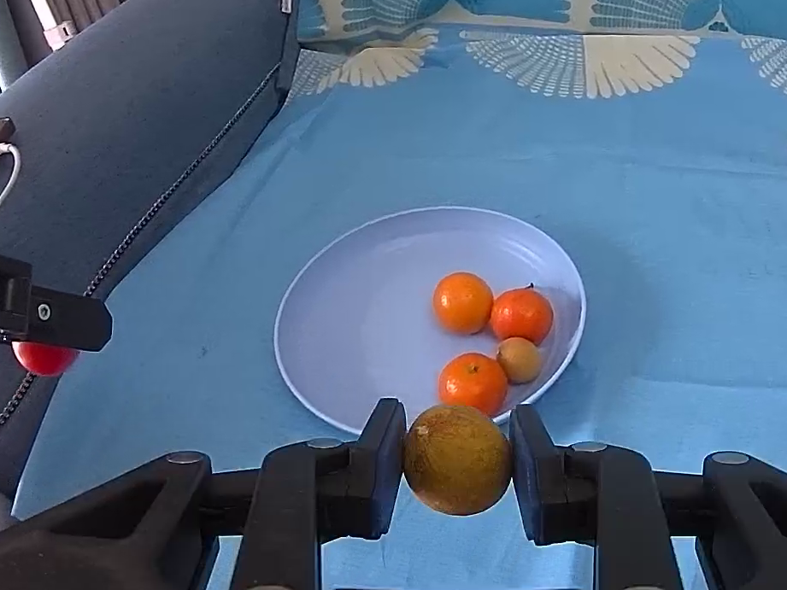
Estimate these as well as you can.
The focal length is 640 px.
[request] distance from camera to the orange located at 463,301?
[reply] Roughly 38.7 centimetres.
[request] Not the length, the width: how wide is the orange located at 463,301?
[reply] Roughly 3.6 centimetres.
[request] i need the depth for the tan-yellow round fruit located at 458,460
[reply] Roughly 12.0 centimetres.
